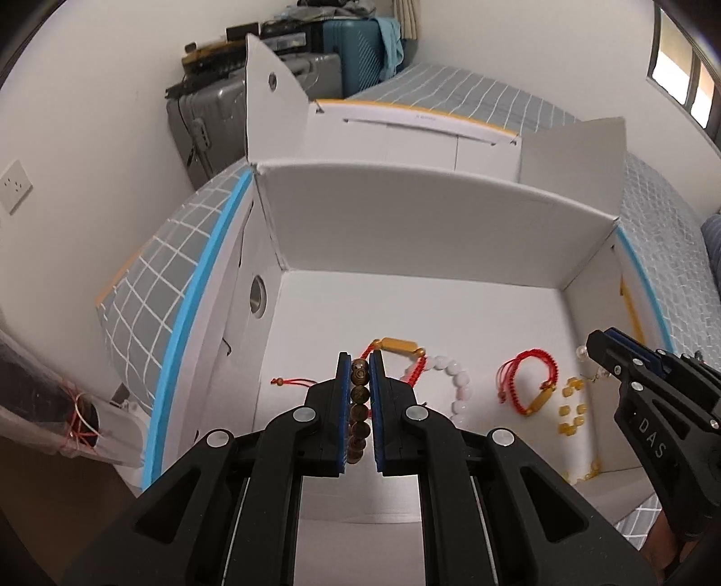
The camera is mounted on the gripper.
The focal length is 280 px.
Prompt: How much is the distance from the surface at (x=449, y=470) to the surface at (x=586, y=371)?
(1) 94.5 centimetres (2) 41.5 centimetres (3) 62.7 centimetres (4) 27.5 centimetres
Response: 4

Prompt: the surface at (x=311, y=96) or the surface at (x=585, y=364) nearer to camera
(1) the surface at (x=311, y=96) (2) the surface at (x=585, y=364)
Response: 2

Prompt: what is distance of the surface at (x=449, y=470) to the camera
(1) 18.2 centimetres (2) 34.2 centimetres (3) 5.2 centimetres (4) 9.7 centimetres
Response: 3

Prompt: From where the camera stands, is the surface at (x=586, y=371) or the surface at (x=374, y=493) closer?
(1) the surface at (x=586, y=371) (2) the surface at (x=374, y=493)
Response: 2

Prompt: Compute the depth of the surface at (x=282, y=135) in camera coordinates.
(1) 48.5 centimetres (2) 22.8 centimetres (3) 33.3 centimetres
Response: 2

